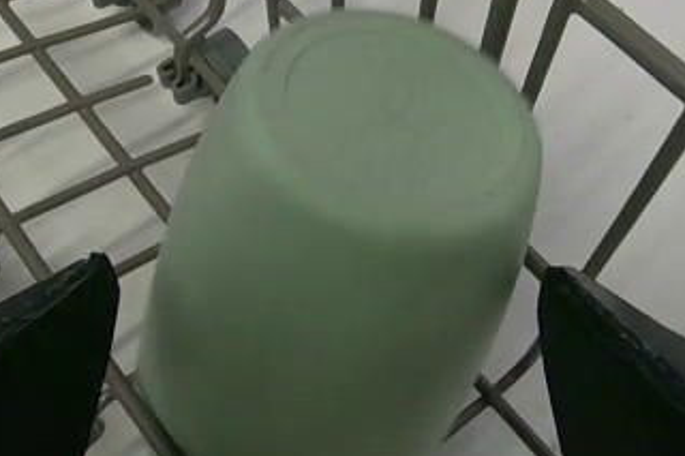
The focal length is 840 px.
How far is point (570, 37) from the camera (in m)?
0.34
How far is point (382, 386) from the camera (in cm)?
14.4
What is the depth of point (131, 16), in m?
0.31
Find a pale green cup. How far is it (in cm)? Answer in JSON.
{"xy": [341, 262], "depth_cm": 12.9}
